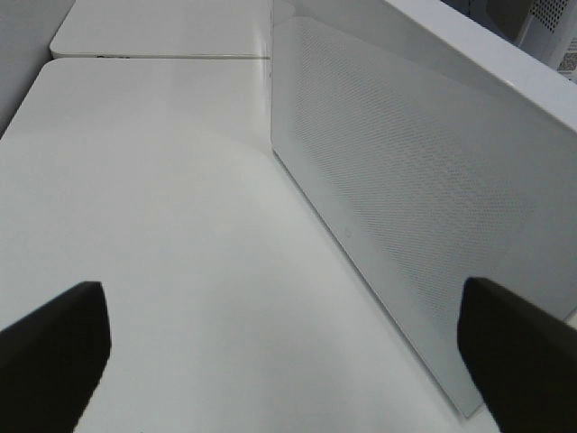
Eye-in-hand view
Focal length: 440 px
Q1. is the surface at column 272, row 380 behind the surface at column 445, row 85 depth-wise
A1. Yes.

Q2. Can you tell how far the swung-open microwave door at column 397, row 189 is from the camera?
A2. The camera is separated from the swung-open microwave door at column 397, row 189 by 12.2 inches.

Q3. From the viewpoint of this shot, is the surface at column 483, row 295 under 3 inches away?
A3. No.

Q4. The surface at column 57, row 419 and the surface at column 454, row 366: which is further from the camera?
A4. Comparing the surface at column 57, row 419 with the surface at column 454, row 366, the object at greater depth is the surface at column 454, row 366.

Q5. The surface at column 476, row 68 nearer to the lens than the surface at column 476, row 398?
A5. Yes.

